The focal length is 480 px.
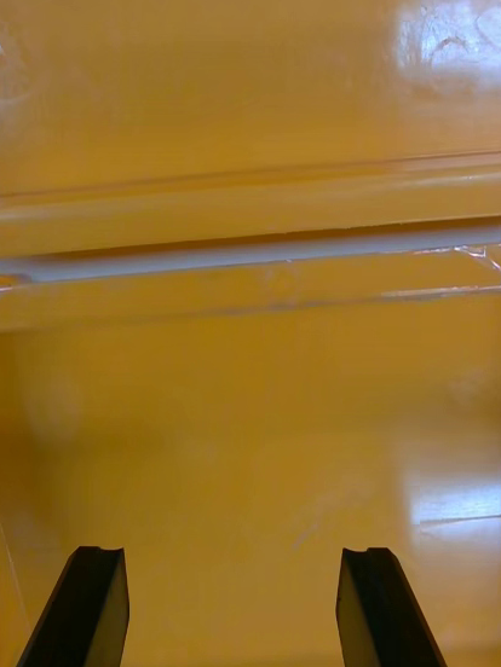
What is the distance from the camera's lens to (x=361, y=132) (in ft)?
0.646

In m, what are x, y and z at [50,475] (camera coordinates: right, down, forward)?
(-0.102, 0.072, 0.238)

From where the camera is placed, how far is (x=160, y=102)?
19.0cm

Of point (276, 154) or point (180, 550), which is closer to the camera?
point (276, 154)

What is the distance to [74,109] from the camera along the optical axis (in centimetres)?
19.0

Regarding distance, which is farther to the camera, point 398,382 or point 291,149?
point 398,382

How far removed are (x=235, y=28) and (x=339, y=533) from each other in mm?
243

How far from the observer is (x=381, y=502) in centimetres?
25.1

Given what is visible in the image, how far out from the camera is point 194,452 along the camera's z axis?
0.238m

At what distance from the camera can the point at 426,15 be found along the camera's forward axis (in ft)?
0.606

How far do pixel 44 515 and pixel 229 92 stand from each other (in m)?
0.223

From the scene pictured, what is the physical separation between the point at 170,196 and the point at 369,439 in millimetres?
159

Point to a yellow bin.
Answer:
(247, 222)

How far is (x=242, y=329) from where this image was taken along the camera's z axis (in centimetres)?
22.0

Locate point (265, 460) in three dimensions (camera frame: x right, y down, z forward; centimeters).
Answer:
(0.7, 6.4, 24.1)

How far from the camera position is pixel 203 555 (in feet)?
0.841

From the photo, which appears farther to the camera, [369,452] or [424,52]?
[369,452]

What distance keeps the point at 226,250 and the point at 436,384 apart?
0.446 ft
